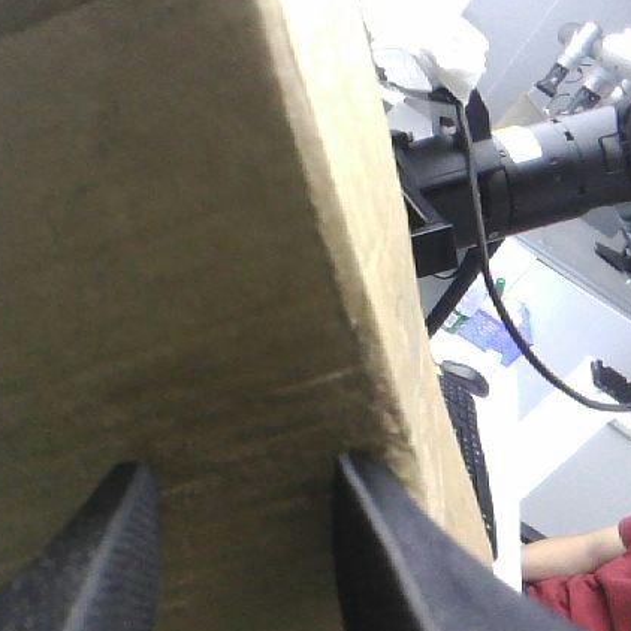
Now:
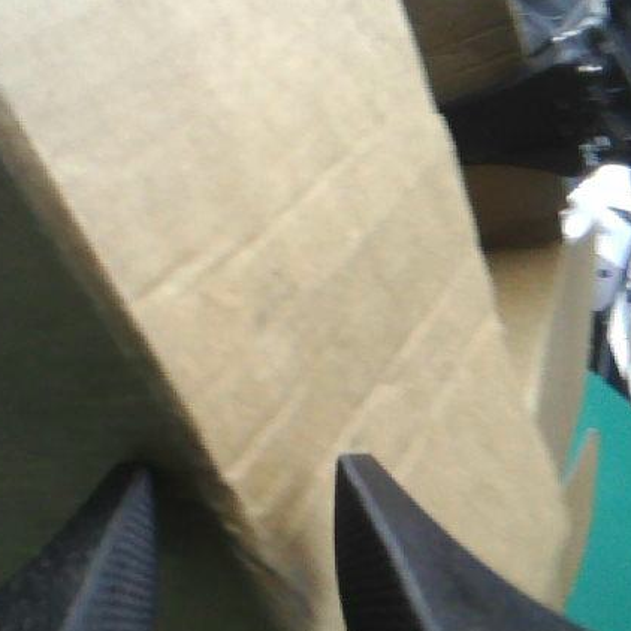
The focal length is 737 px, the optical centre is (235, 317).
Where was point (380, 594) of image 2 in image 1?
on the gripper
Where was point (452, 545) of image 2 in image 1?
on the gripper
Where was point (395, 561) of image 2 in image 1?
on the gripper
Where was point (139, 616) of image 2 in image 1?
on the gripper
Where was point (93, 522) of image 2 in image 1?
on the gripper
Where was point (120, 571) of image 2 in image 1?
on the gripper
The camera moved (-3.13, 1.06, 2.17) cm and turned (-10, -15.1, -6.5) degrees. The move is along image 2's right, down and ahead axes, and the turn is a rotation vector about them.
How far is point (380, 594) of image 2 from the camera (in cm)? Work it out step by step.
Match in image 1: it moves with the camera, so can't triangulate
Depth ≈ 8.9 cm
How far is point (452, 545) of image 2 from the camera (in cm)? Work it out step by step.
Match in image 1: it moves with the camera, so can't triangulate
Depth ≈ 8.7 cm
